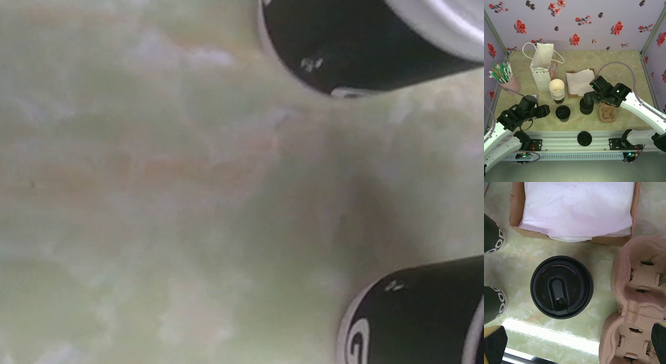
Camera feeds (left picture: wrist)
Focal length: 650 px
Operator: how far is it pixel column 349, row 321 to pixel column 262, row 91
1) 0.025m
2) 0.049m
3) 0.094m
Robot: 3
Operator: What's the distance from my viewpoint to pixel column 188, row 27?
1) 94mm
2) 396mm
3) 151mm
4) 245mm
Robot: 4
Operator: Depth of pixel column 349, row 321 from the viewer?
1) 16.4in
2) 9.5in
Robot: 2
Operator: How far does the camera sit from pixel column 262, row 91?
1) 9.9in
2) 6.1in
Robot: 1
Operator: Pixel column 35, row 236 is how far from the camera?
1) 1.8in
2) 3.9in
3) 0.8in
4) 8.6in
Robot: 4
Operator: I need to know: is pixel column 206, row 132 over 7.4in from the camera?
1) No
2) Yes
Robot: 2
